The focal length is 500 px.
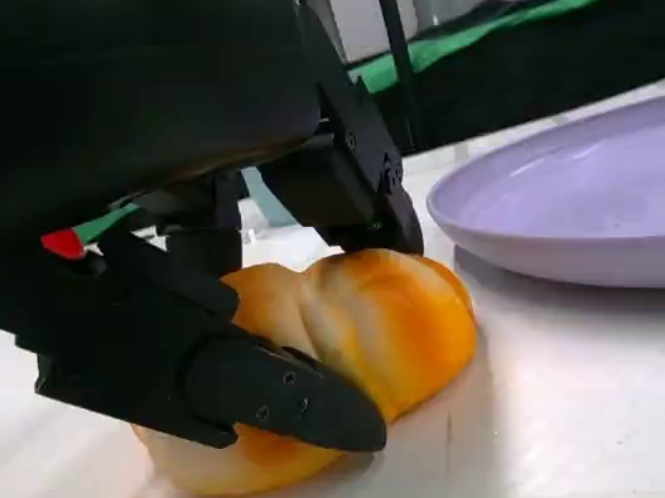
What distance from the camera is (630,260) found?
0.463ft

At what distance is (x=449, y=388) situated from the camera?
146mm

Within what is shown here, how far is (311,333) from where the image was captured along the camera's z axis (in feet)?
0.44

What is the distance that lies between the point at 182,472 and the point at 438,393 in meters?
0.07

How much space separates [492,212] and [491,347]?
0.12m

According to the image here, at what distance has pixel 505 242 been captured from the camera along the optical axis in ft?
0.56

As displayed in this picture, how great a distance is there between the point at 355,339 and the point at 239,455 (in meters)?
0.04

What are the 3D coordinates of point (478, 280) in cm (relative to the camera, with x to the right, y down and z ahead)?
(6.1, 1.3, 20.6)

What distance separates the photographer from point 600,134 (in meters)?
0.30

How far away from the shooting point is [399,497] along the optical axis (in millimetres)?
115

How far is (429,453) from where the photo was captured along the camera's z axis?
125mm

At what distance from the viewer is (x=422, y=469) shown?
121 millimetres

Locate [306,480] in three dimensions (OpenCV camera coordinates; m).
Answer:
(-0.007, 0.063, 0.131)

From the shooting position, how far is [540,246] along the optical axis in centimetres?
15.9

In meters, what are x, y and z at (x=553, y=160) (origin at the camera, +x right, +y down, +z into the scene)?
(0.131, -0.052, 0.297)
